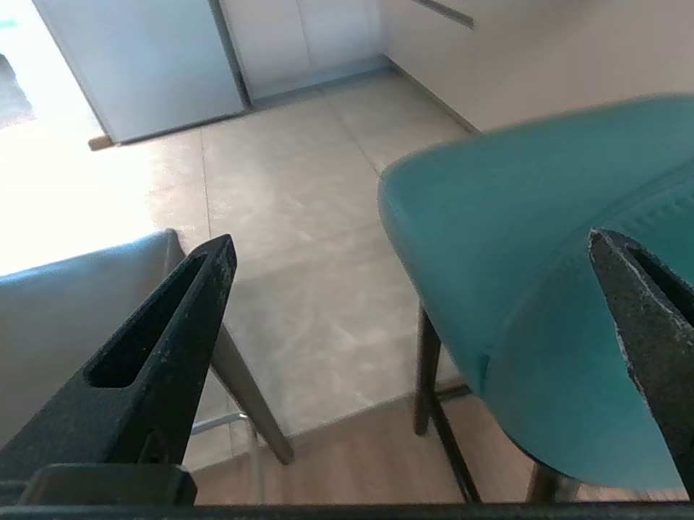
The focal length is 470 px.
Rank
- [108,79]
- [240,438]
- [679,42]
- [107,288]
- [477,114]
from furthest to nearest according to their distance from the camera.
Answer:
[108,79], [477,114], [240,438], [679,42], [107,288]

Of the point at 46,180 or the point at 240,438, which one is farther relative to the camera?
the point at 46,180

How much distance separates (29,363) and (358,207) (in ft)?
3.806

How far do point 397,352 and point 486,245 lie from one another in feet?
2.333

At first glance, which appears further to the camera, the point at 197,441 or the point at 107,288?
the point at 197,441

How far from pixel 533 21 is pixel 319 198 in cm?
81.1

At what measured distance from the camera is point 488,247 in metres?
0.368

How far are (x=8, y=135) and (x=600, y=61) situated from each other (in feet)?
8.651

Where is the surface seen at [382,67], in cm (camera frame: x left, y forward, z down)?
(-18.3, 227.8, -94.4)

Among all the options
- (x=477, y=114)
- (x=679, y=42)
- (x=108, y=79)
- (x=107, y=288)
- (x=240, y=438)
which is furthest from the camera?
(x=108, y=79)

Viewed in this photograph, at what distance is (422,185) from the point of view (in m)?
0.462

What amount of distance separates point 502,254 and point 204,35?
194.9 cm

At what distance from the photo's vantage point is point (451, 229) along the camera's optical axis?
0.399 m

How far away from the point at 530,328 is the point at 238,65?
217.4cm

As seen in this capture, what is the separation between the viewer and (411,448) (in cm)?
87.6

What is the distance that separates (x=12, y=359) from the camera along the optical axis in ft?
1.370

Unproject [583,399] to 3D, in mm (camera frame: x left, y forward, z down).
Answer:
(-116, 219, 68)

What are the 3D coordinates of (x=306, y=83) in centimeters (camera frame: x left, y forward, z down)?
(18.2, 223.7, -84.1)

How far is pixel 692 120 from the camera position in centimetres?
46.1

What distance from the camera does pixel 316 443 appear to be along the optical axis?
0.917 m

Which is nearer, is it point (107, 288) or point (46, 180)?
point (107, 288)

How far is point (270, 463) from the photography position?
0.903 metres

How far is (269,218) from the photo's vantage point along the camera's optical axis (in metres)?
1.527
